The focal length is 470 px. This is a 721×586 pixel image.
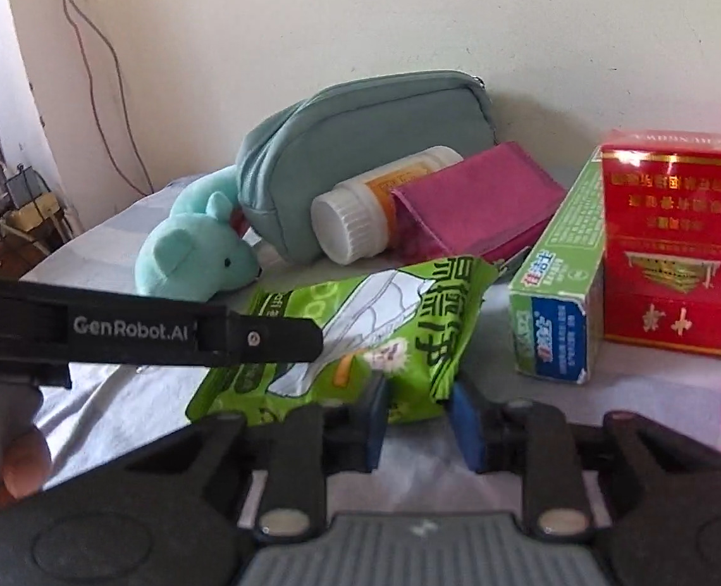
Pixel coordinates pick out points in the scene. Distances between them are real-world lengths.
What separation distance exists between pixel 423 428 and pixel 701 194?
133mm

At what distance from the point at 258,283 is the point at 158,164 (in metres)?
0.54

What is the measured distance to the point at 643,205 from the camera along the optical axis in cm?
14.5

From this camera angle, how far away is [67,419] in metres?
0.23

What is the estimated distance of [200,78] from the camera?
557mm

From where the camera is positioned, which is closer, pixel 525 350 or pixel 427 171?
pixel 525 350

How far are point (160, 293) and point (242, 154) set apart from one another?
0.10 m

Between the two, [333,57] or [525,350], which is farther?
[333,57]

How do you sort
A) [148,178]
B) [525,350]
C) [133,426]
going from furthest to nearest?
1. [148,178]
2. [133,426]
3. [525,350]

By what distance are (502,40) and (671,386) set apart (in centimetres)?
30.8

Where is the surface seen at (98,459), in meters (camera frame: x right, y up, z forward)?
(-0.133, -0.082, 0.200)

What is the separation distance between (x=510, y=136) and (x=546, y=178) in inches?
5.29

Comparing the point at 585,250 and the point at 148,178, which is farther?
the point at 148,178

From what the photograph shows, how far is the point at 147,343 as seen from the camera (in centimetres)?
11.2

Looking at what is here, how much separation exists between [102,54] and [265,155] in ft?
2.03

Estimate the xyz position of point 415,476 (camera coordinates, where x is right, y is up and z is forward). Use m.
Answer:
(0.018, -0.063, 0.154)

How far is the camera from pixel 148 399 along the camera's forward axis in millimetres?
229

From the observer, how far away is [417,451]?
0.532 feet

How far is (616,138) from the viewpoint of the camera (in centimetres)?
14.7

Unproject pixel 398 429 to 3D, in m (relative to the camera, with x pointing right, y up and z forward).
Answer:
(0.014, -0.052, 0.174)

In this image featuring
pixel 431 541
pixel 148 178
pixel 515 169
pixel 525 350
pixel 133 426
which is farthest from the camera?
pixel 148 178

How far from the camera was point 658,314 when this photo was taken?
0.523ft

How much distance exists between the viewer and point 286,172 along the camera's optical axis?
0.28 m
